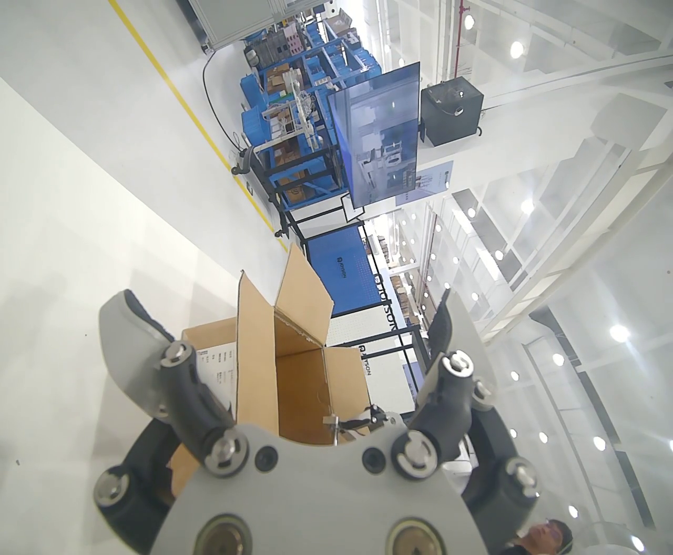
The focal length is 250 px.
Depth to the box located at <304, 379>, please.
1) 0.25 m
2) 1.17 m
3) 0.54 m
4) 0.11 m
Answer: 3
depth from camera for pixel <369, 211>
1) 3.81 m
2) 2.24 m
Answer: 1
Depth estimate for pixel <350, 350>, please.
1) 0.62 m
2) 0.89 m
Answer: 1
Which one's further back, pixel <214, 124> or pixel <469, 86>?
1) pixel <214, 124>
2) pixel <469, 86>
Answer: 2
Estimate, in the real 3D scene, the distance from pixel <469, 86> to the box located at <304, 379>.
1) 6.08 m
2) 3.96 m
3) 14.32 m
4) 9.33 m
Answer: 2
